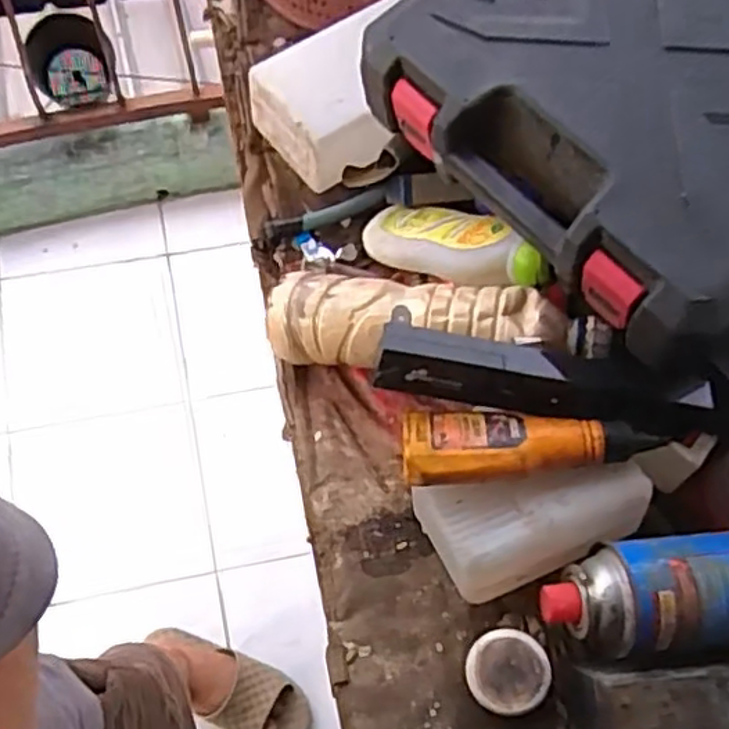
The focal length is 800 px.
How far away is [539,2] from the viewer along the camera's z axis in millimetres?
538

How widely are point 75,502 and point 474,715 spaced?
0.96m

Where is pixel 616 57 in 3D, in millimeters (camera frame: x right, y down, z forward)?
(155, -188, 512)

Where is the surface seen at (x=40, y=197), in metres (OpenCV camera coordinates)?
(-0.582, -0.296, 1.449)

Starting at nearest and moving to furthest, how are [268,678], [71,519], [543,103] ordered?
1. [543,103]
2. [268,678]
3. [71,519]

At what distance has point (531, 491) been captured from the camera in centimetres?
47.5

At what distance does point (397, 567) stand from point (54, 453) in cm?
96.1

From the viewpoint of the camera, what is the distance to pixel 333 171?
24.83 inches

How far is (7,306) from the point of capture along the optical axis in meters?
1.43

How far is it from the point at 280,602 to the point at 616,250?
902 mm

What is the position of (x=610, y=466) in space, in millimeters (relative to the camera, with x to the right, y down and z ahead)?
(148, 62, 478)

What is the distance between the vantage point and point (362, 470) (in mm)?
545

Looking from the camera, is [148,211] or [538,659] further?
[148,211]

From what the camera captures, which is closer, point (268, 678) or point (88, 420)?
point (268, 678)

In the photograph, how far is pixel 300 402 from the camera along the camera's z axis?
0.57 meters

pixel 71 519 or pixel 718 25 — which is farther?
pixel 71 519

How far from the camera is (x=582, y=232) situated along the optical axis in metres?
0.47

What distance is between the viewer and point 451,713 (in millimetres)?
470

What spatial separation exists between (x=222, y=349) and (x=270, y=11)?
75.6cm

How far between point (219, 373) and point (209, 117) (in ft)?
1.53

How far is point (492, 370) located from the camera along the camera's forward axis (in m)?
0.47

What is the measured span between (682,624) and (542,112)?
0.31 m

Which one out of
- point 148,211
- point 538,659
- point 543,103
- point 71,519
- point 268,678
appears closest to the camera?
point 538,659
